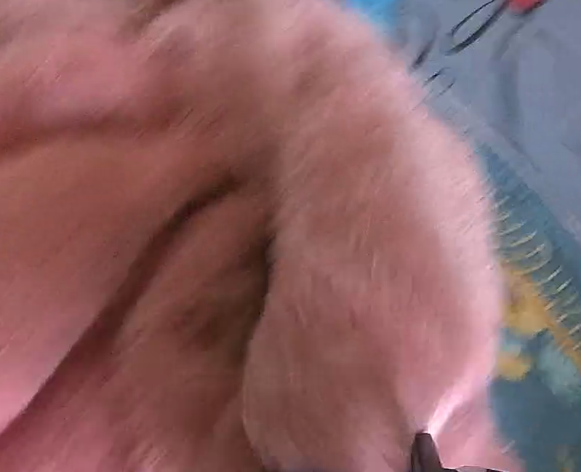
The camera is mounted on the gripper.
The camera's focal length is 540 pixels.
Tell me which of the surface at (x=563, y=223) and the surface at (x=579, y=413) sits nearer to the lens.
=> the surface at (x=579, y=413)
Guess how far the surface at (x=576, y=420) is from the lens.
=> 33.2cm
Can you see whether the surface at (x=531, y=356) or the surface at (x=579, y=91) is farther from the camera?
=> the surface at (x=579, y=91)
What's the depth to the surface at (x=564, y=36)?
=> 54.7cm
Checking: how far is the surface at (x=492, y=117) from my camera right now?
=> 59.0cm
